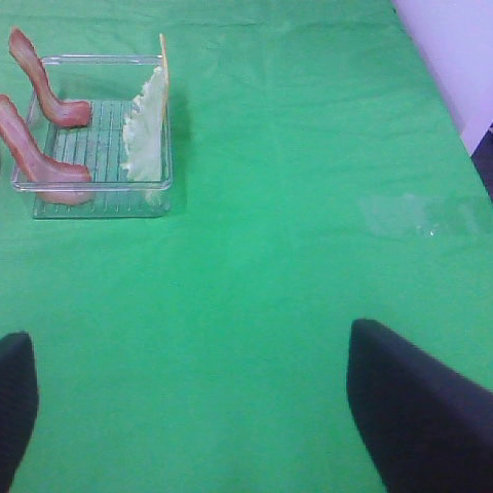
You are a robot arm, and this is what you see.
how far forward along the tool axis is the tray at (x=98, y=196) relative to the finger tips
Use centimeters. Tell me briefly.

Close to 33.1 cm.

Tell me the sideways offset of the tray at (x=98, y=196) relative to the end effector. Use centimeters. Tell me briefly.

Maybe 6.9 cm left.

